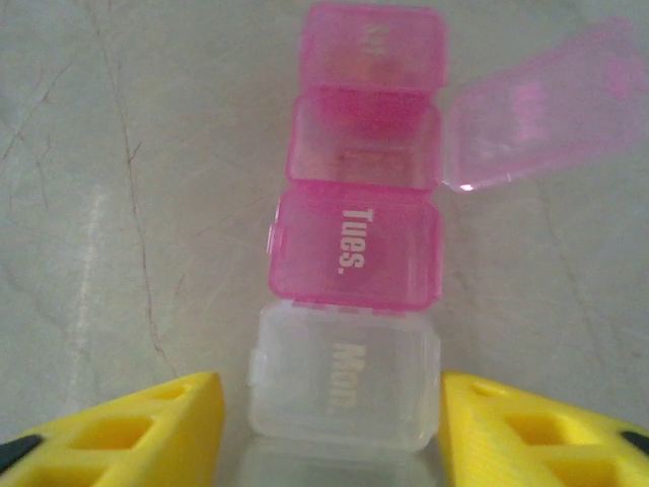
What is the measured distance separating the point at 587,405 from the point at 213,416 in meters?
0.096

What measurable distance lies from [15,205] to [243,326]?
0.270ft

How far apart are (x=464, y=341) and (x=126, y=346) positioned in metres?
0.094

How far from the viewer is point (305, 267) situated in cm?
9.4

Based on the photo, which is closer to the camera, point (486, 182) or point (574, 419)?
point (574, 419)

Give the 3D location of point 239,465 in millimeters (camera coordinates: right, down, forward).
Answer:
(-21, 57, 102)

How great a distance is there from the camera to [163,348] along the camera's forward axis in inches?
4.35

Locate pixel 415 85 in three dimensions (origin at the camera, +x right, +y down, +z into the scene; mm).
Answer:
(25, -42, 106)

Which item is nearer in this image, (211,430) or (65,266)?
(211,430)

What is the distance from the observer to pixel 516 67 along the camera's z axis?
0.132m

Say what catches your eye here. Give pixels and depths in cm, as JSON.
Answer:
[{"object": "pill box", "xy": [350, 254], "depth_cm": 9.3}]

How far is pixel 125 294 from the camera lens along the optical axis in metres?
0.115

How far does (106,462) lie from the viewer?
58mm

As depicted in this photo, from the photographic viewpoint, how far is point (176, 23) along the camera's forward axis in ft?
0.462

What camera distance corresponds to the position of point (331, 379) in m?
0.086

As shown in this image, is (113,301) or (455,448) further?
(113,301)

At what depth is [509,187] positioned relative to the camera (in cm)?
12.1

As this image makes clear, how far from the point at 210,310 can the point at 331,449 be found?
4.9 cm
